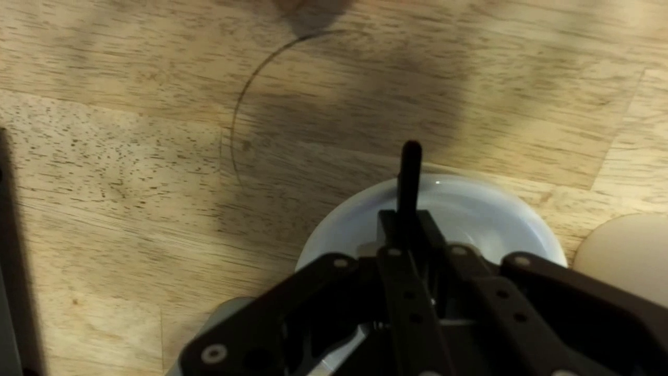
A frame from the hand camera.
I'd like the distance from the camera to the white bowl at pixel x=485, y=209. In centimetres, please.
Approximately 18.8 cm.
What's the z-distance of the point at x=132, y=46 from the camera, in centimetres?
I'd say 19.2 cm.
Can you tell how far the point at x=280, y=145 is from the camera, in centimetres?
The depth is 20.8 cm.
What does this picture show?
It shows a black gripper over a round white dish on a light wooden surface.
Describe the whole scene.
A black gripper reaches in from the bottom, above a round white dish on a light wooden surface. A pale rounded object sits at the right edge, and a dark-edged object is partly visible at the left. There is a thin, dark curved mark on the wood, and soft shadows fall across it.
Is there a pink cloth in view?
No, there isn't one.
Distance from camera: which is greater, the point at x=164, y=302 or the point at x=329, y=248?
The point at x=164, y=302 is deeper.
